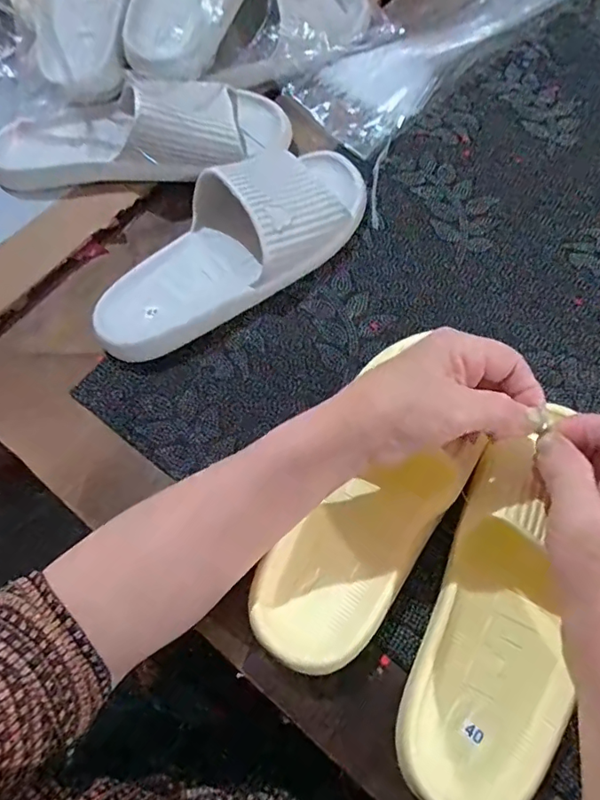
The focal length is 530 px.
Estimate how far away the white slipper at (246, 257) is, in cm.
45.5
